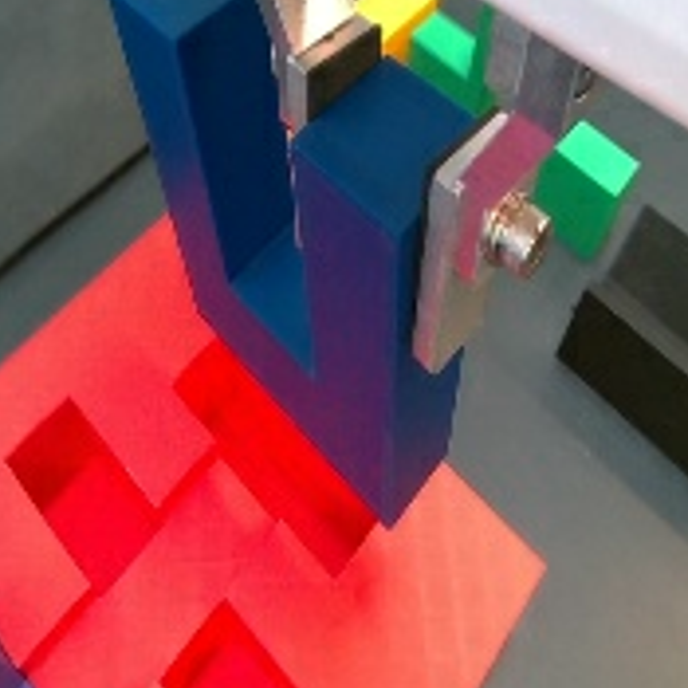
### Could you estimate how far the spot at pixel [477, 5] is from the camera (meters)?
0.521 meters

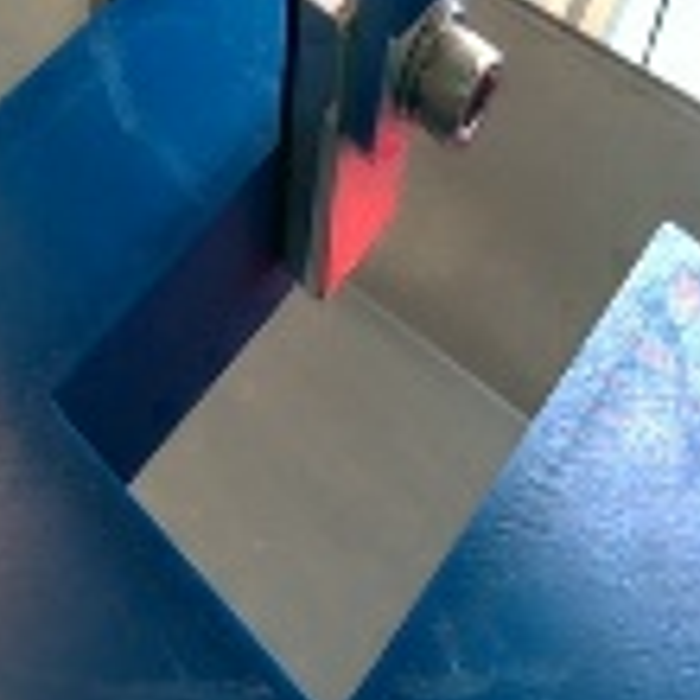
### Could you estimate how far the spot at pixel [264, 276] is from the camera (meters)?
0.135 meters

